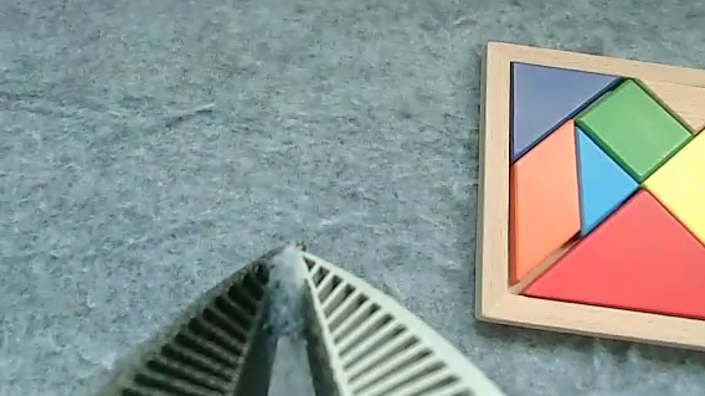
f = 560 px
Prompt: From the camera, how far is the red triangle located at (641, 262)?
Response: 21.0 cm.

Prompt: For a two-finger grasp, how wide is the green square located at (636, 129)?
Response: 3.6 cm.

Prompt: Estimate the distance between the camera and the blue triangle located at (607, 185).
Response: 22.1 cm.

